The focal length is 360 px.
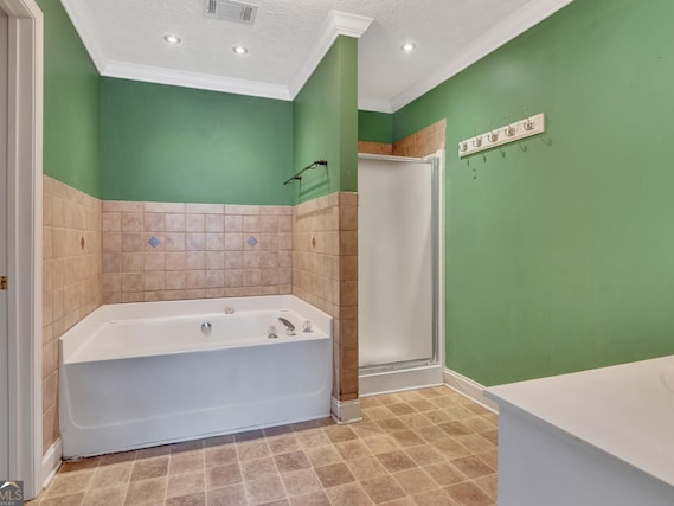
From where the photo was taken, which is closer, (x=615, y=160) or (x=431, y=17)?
(x=615, y=160)

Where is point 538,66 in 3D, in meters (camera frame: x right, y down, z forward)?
(1.18, -1.09, 2.12)

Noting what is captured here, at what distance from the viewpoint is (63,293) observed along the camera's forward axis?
1.99 metres

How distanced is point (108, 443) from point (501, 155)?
116 inches

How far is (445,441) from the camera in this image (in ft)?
6.95

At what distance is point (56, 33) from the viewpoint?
1.87m

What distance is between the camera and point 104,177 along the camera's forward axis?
9.36ft

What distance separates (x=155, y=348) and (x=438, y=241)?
2230mm

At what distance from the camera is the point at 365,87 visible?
3.24 metres

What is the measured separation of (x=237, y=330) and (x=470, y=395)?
1.94 m

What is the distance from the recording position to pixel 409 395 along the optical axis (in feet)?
9.11

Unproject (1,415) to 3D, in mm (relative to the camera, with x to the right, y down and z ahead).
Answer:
(-1500, 725, 1550)

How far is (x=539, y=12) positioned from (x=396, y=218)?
60.6 inches

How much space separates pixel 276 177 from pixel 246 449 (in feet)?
7.45

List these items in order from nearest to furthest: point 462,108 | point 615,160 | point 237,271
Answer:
point 615,160, point 462,108, point 237,271

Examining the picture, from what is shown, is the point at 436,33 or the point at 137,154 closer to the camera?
the point at 436,33

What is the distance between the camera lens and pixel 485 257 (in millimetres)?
2555

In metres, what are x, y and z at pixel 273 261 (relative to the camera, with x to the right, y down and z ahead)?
(-0.60, 0.08, 3.33)

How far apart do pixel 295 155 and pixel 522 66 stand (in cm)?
190

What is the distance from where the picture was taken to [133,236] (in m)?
2.92

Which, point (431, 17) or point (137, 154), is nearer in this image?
point (431, 17)

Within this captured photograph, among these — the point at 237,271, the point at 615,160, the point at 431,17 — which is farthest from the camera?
the point at 237,271

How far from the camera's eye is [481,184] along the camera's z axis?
2.57 m
